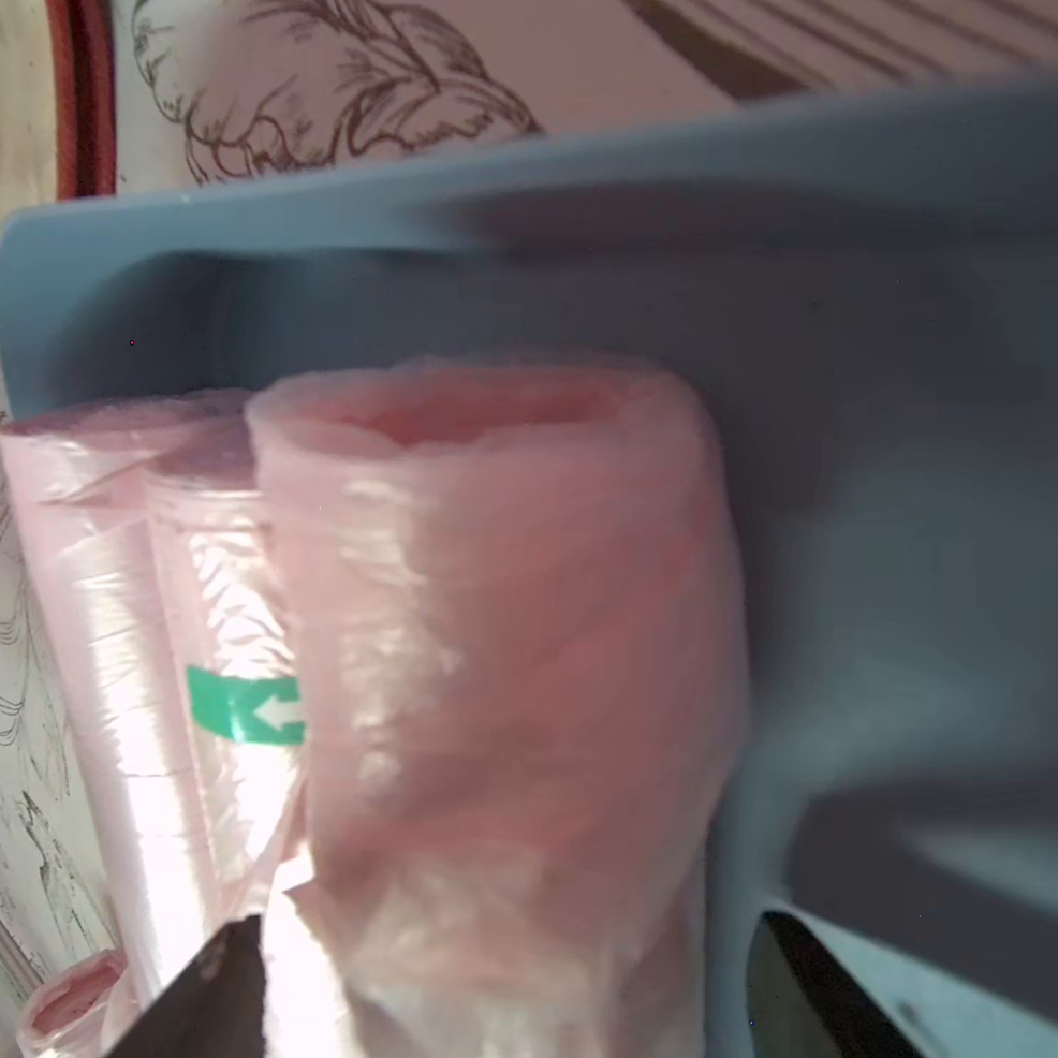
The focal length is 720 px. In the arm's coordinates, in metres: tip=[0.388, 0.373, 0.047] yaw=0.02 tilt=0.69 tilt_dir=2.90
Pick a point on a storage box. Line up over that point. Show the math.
Storage box: pixel (1056, 367)
Spot straight below the gripper: (513, 967)
Error right in the image ≈ 0.042 m
Error up in the image ≈ 0.072 m
Image right, in the arm's axes = (cos(yaw), sin(yaw)) = (cos(0.02), sin(0.02)) = (1.000, 0.020)
Image up, in the arm's axes = (-sin(yaw), cos(yaw)) = (-0.020, 1.000)
Move = error right × image right + error up × image up = 0.042 × (1.000, 0.020) + 0.072 × (-0.020, 1.000) = (0.041, 0.073) m
Target = tip + move = (0.388, 0.373) + (0.041, 0.073) = (0.429, 0.446) m
Length of the move = √(0.041² + 0.073²) = 0.084 m
Lined up to begin with (within 0.02 m)? 0.084 ≥ 0.02, so no
